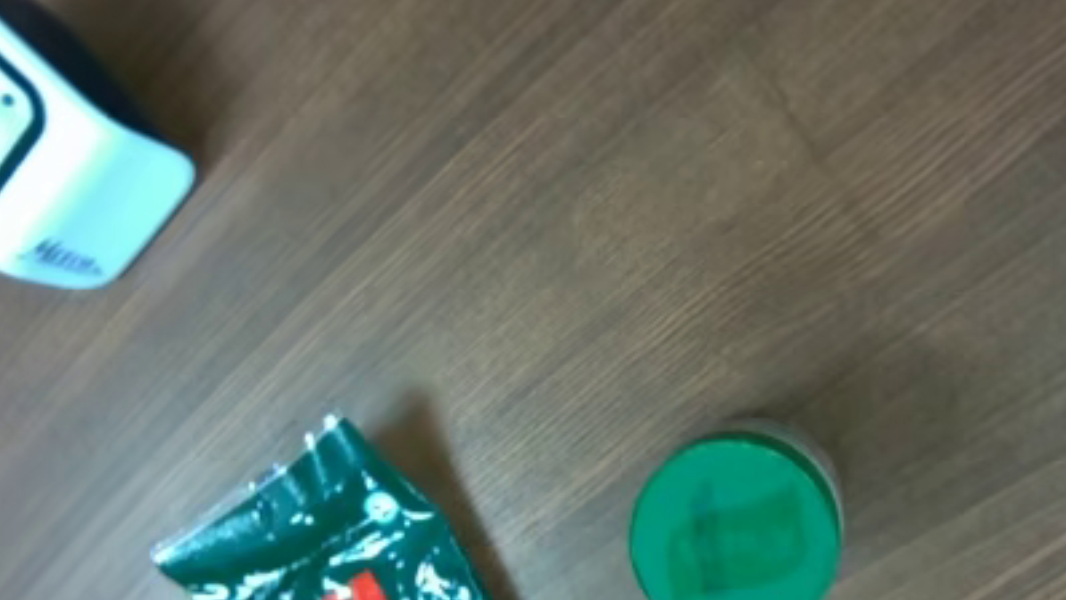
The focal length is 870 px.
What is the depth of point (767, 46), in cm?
33.8
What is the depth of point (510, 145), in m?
0.37
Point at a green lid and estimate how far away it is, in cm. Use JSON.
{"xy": [737, 512], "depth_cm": 27.0}
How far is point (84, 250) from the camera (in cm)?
39.7
